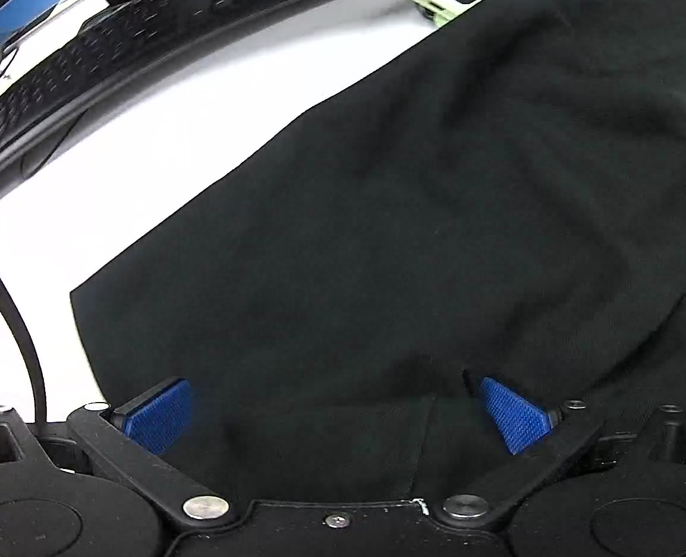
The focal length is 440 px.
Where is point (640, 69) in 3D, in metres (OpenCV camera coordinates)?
(0.170, -0.118, 0.188)

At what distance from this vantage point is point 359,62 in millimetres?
258

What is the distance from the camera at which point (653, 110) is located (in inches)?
6.95

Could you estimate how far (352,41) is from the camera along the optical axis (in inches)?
10.51

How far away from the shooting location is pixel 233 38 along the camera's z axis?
0.304 metres

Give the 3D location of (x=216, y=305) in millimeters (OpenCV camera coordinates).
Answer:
(-60, 13, 203)

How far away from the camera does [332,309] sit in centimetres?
19.0

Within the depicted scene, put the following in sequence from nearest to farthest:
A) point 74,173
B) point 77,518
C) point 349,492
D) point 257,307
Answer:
point 77,518
point 349,492
point 257,307
point 74,173

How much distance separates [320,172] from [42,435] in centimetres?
17.1

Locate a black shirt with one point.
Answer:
(452, 206)

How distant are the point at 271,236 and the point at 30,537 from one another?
17.6 cm

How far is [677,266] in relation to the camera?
154 mm

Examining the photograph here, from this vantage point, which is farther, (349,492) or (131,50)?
(131,50)

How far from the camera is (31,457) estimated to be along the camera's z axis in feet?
0.212

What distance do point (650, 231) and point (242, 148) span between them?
227mm

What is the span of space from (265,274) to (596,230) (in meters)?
0.151

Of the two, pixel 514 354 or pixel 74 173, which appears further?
pixel 74 173

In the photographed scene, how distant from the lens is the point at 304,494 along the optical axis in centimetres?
15.8
